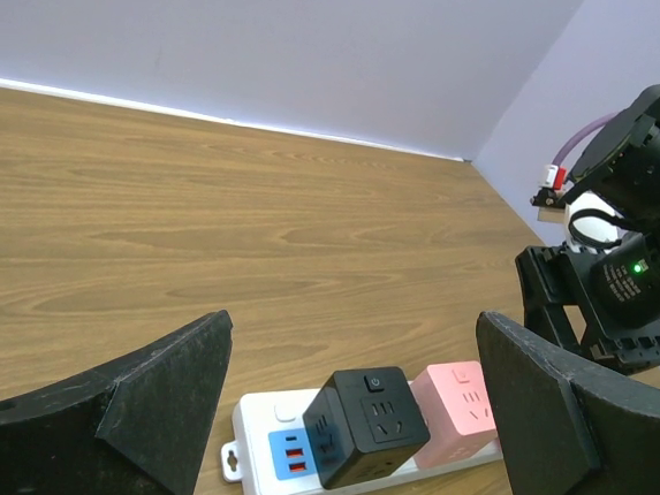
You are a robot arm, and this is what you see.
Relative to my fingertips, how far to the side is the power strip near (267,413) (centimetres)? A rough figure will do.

I'd say 7cm left.

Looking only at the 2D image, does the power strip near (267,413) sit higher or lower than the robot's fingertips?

In the 2D image, the power strip near (267,413) appears lower than the robot's fingertips.

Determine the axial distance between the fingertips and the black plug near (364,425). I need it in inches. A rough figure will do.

Roughly 1in.

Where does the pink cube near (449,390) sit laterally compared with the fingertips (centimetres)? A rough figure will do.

My estimate is 7cm right.

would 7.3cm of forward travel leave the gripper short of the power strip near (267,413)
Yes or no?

no

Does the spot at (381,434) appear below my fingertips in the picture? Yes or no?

Yes.

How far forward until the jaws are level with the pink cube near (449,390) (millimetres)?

Still 63mm.

